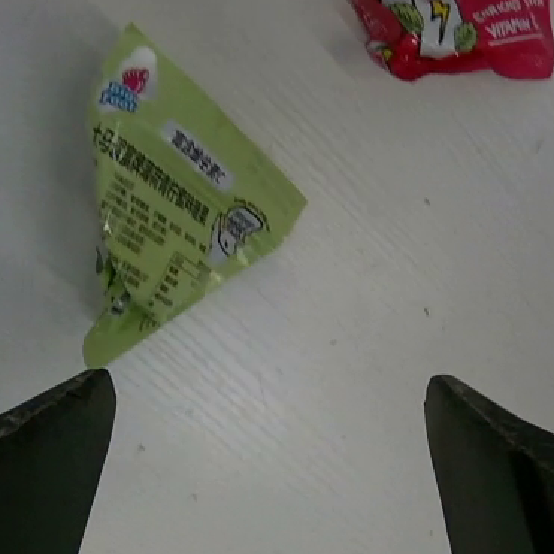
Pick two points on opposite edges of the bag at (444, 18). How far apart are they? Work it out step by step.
Real size ≈ 7.2 cm
Endpoints: (360, 18), (550, 18)
Apparent size = 550 - 360 = 190 px
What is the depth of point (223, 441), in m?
0.254
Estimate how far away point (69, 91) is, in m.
0.198
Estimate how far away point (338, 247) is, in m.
0.237
